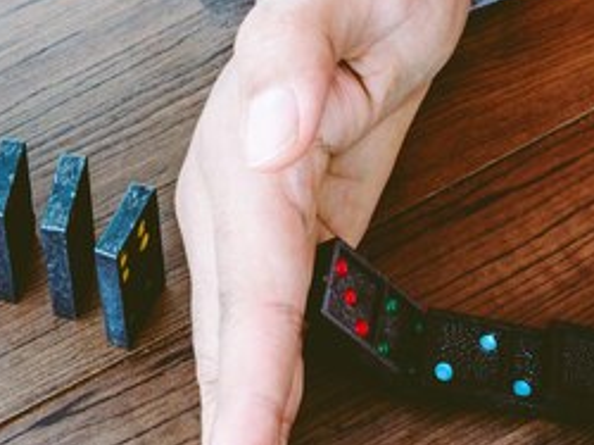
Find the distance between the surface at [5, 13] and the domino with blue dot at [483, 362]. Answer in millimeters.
183mm
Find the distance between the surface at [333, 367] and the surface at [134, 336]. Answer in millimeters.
54mm
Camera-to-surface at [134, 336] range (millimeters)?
608mm
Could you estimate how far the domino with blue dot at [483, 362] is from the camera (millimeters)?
587mm
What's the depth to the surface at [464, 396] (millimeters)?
589mm
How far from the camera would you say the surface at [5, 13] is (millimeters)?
671mm
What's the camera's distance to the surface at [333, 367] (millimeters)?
603mm
